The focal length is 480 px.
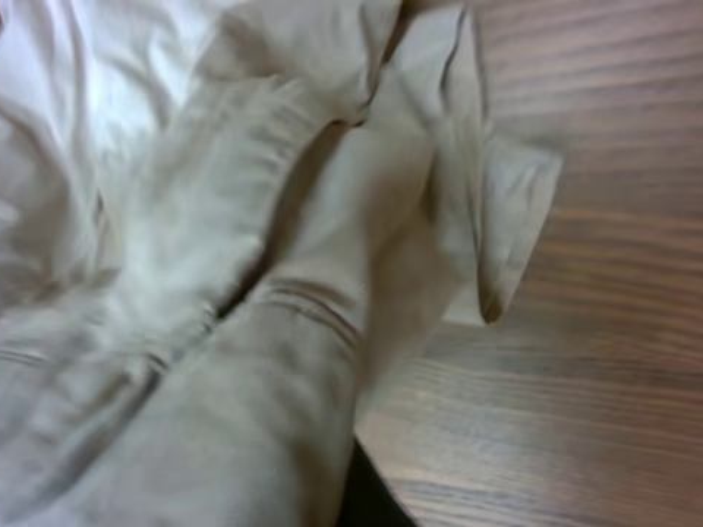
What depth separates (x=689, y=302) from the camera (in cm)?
22.9

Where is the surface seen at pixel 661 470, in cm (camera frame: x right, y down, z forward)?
(15.1, 10.2, 24.8)

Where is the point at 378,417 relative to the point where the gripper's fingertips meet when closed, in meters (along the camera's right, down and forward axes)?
(0.026, 0.061, 0.203)

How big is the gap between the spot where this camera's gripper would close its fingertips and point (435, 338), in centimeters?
18.8

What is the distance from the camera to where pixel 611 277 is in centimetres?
23.8

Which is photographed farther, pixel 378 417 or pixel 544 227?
pixel 378 417

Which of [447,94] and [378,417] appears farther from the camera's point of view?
[378,417]

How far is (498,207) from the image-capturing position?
9.65 inches

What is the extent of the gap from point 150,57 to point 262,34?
7.9cm

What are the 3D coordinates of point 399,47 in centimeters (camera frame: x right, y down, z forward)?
(2.4, -11.1, 24.6)

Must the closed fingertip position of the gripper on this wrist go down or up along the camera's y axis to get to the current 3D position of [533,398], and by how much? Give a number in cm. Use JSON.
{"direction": "down", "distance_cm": 3.8}

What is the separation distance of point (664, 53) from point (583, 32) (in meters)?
0.03

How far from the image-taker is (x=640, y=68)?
21.7 cm

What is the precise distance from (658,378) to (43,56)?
413mm

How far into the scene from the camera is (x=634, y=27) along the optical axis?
214 millimetres

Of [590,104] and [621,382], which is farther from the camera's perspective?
[621,382]

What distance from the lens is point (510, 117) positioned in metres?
0.24

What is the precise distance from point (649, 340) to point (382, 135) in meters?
0.16

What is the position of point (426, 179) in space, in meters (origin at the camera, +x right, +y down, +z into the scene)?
(0.038, -0.043, 0.247)

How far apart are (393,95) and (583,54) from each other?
3.41 inches

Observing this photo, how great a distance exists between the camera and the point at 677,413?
0.789 feet

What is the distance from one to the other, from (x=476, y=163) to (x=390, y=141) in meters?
0.05

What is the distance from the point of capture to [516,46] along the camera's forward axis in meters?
0.23

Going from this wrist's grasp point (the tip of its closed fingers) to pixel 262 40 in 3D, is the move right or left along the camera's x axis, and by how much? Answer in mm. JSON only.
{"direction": "left", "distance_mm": 40}

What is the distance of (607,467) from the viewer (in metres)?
0.26
